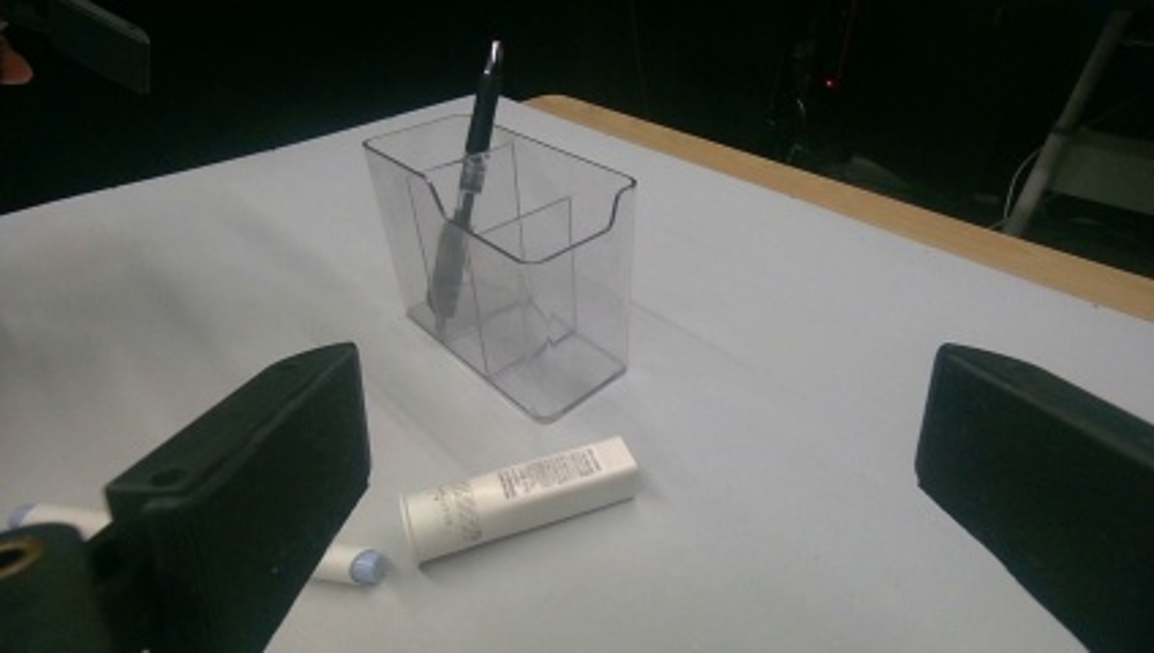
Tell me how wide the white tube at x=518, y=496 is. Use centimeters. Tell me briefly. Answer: Just about 2.3 centimeters.
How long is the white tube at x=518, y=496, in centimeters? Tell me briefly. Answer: around 8.6 centimeters
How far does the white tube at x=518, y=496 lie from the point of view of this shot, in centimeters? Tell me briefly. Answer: 21.5 centimeters from the camera.
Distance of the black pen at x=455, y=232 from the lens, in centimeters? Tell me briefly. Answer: 24.7 centimeters.
